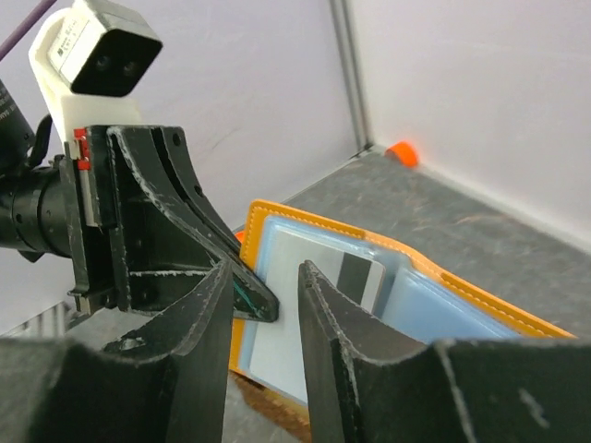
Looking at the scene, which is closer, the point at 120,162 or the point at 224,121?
the point at 120,162

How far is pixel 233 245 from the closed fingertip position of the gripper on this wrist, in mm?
66

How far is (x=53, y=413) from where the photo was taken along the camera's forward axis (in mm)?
32

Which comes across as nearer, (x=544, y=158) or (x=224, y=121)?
(x=544, y=158)

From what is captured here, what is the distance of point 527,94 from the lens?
0.537m

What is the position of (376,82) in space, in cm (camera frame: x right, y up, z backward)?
(15.7, 27.3, -79.4)

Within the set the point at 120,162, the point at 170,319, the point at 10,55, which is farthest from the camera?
the point at 10,55

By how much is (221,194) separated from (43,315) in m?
0.413

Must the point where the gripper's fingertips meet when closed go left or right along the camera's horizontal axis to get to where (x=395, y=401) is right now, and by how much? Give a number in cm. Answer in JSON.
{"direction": "right", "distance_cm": 2.3}

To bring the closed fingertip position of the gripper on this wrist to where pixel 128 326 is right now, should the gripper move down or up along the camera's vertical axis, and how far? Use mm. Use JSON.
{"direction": "down", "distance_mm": 160}

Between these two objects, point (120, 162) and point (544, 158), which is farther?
point (544, 158)

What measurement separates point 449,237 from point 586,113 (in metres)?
0.231

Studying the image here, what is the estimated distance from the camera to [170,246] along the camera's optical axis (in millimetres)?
210

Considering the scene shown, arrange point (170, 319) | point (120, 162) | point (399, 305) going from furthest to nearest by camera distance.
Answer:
point (120, 162) > point (399, 305) > point (170, 319)

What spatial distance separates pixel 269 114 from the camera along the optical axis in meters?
0.786

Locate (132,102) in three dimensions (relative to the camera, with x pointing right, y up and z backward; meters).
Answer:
(-0.093, 0.068, -0.221)

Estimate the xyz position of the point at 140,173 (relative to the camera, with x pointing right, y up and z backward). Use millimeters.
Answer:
(-76, 23, -190)

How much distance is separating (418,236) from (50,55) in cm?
56.5

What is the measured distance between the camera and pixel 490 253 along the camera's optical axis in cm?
58.3

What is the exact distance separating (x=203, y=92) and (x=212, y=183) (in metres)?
0.177

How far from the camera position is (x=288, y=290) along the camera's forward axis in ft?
0.647

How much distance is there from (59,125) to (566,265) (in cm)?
59.3

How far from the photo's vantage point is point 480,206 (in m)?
0.657

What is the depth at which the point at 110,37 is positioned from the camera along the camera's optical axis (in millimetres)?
177

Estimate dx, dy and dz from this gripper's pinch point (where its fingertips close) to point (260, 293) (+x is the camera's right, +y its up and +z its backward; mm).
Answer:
(-6, -18, -48)

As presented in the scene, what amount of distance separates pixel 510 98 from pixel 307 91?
37.5 centimetres

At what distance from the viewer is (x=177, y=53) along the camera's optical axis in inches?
25.51
